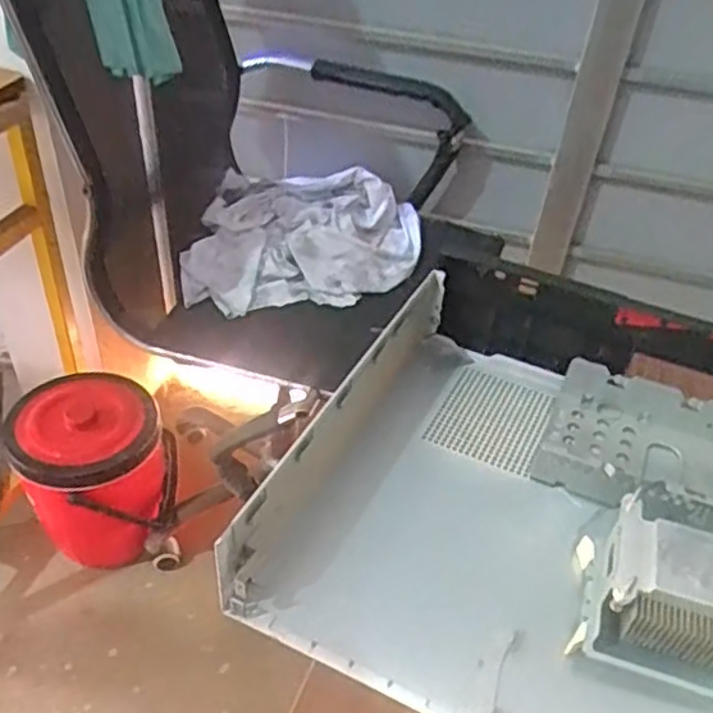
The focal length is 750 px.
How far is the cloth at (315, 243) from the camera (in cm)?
115.6
